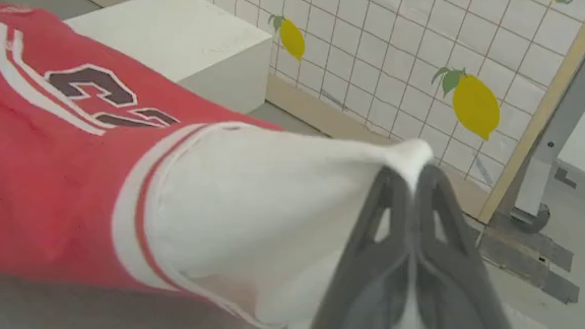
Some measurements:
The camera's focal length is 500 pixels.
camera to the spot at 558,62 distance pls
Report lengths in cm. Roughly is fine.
roughly 60 cm

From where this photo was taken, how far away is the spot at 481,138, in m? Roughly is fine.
roughly 0.73 m

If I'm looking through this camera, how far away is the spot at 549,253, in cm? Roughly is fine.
roughly 79 cm

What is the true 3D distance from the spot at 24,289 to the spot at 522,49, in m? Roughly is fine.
roughly 0.61 m

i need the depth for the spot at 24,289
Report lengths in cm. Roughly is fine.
roughly 24 cm

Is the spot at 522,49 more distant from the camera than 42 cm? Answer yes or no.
yes

